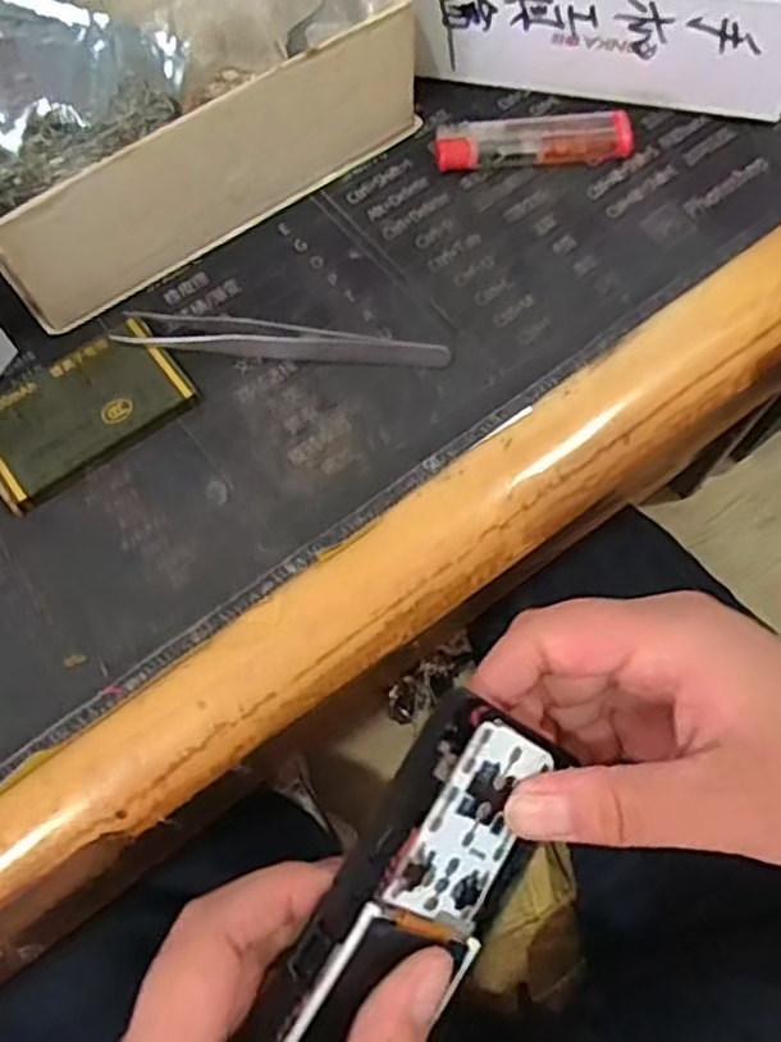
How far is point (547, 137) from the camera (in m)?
0.348
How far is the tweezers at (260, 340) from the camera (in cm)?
32.0
